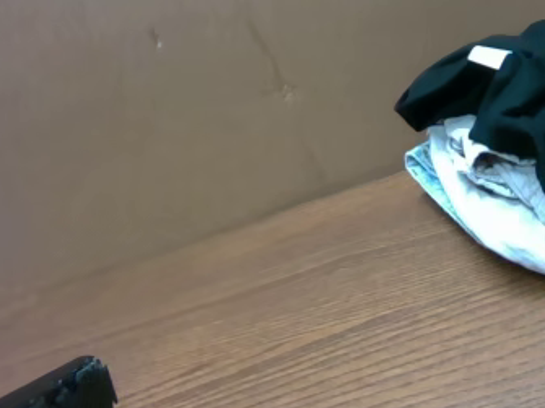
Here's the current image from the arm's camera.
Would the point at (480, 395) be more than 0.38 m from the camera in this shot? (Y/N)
N
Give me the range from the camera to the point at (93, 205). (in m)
0.703 m
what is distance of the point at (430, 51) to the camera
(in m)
0.553 m
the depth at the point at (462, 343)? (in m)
0.340 m
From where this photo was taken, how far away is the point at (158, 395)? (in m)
0.450 m
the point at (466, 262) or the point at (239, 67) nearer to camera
The point at (466, 262)
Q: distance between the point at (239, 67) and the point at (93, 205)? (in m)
0.265 m
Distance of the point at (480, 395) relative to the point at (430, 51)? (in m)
0.382 m
